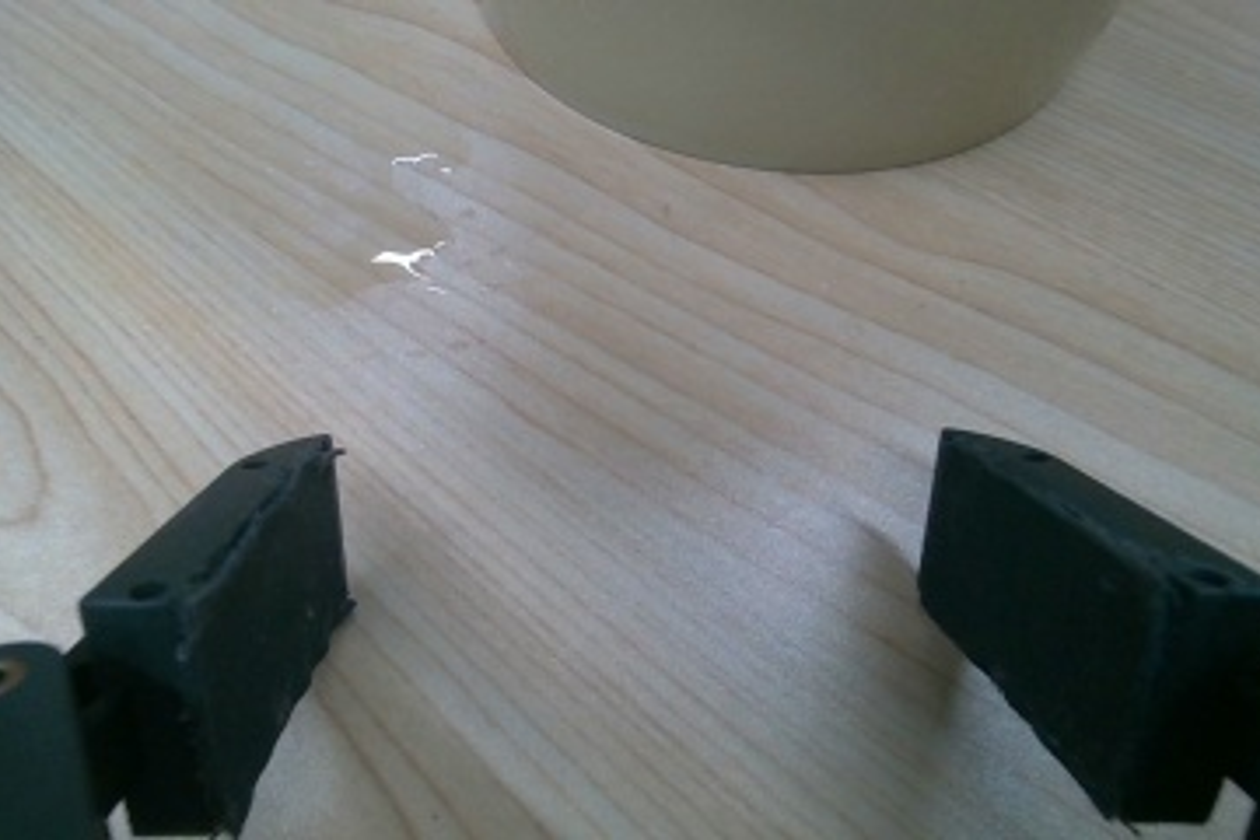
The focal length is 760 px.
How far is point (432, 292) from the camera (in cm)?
12.7
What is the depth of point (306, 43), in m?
0.16
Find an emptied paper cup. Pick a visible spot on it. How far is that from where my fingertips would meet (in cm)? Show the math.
Where the fingertips would meet: at (629, 463), depth ≈ 11.2 cm
Emptied paper cup: at (803, 85), depth ≈ 12.5 cm
Ahead = object depth - fingertip depth = 12.5 - 11.2 = 1.3 cm
Right of the fingertips ≈ 3.0 cm
Down from the fingertips ≈ -6.2 cm
Straight-line distance = sqrt(ahead^2 + right^2 + down^2) = sqrt(1.3^2 + 3.0^2 + (-6.2)^2) = 7.0 cm
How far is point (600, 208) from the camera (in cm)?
13.7
